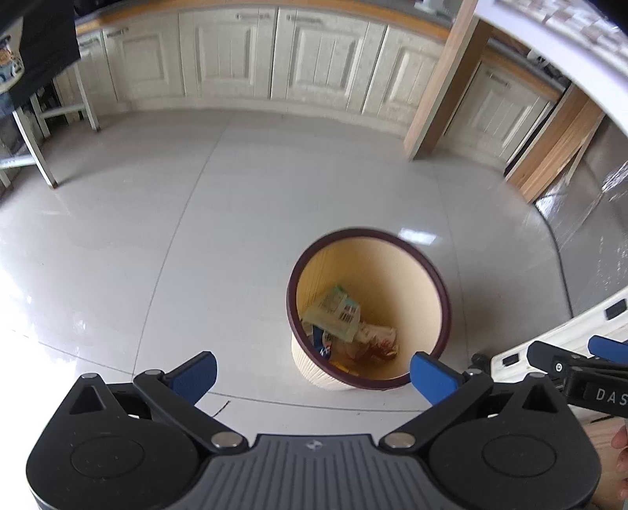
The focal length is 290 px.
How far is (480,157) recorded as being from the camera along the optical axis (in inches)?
40.44

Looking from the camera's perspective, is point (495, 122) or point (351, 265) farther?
point (495, 122)

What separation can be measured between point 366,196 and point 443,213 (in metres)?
0.27

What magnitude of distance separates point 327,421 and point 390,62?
3.502ft

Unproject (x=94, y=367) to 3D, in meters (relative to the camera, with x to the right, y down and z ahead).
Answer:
(-0.501, 0.183, 0.515)

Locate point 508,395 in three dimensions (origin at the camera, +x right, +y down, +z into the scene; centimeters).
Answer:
(6.6, 3.7, 7.8)

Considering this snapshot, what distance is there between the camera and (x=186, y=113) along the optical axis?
941 mm

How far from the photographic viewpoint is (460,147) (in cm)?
100.5

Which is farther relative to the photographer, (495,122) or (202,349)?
(495,122)

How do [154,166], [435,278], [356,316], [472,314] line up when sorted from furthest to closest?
[154,166], [472,314], [356,316], [435,278]

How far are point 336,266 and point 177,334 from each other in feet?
1.23

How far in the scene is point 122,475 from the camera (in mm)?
42

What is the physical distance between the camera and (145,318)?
591 millimetres

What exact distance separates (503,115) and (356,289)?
95.3 centimetres

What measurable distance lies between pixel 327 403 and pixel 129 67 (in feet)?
4.37

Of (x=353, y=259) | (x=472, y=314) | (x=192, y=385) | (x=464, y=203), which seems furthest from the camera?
(x=464, y=203)

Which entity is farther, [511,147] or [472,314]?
[511,147]

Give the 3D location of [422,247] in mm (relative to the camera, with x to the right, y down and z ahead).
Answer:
(309, -111, 786)

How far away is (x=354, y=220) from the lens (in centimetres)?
79.0

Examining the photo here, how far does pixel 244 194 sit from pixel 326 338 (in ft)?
1.55

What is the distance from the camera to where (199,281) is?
2.132 feet

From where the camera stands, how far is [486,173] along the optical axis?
1027 mm

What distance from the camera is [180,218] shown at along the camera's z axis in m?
0.72
